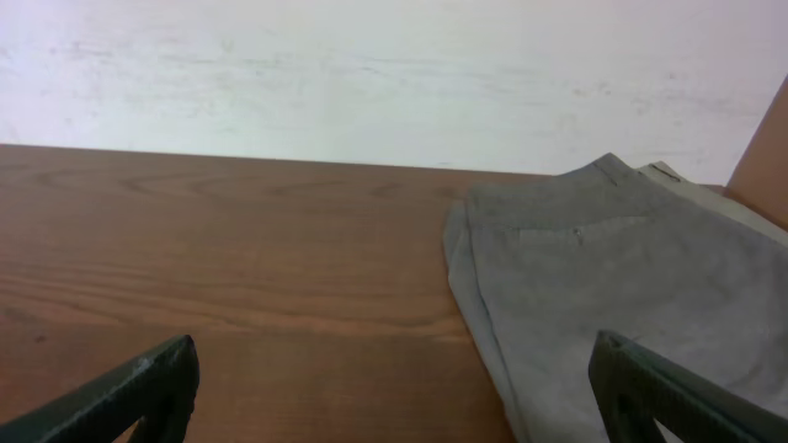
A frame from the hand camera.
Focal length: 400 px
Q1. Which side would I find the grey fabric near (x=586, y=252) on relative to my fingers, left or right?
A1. Right

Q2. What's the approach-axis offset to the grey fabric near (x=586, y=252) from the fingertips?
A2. Around 0.29 m

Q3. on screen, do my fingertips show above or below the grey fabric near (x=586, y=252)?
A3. Below

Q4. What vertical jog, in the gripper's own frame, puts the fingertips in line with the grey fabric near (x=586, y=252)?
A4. 0.13 m down

